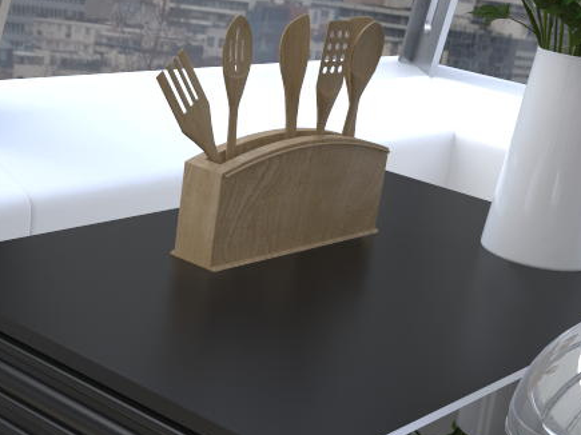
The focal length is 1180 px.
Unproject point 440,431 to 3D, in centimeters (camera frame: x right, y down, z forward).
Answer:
(14, 20, 109)

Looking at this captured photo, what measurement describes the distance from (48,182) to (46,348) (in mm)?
1370

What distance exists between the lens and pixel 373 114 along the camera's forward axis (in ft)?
11.8

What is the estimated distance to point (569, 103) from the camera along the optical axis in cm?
161

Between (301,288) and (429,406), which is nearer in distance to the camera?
(429,406)

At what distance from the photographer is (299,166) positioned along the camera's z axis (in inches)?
60.4

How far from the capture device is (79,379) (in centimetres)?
116

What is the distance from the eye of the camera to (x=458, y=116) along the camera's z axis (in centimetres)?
385

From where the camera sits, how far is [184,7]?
331 cm

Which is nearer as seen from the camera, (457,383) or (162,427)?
(162,427)

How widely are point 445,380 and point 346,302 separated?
22 cm

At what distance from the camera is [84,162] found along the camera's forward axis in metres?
2.64

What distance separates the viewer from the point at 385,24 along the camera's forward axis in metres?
4.16

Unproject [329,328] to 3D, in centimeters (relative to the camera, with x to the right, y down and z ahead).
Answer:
(4, 12, 131)

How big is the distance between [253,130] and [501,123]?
3.22 ft

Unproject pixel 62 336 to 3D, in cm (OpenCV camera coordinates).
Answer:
(-23, 12, 118)

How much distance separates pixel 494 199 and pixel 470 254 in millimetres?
88

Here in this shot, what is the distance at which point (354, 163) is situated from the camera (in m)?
1.63

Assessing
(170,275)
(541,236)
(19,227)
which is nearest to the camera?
(170,275)

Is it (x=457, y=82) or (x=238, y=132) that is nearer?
(x=238, y=132)

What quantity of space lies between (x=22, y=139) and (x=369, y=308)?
4.70 feet

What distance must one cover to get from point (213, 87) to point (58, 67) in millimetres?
488

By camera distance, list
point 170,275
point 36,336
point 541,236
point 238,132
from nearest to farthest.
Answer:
point 36,336, point 170,275, point 541,236, point 238,132
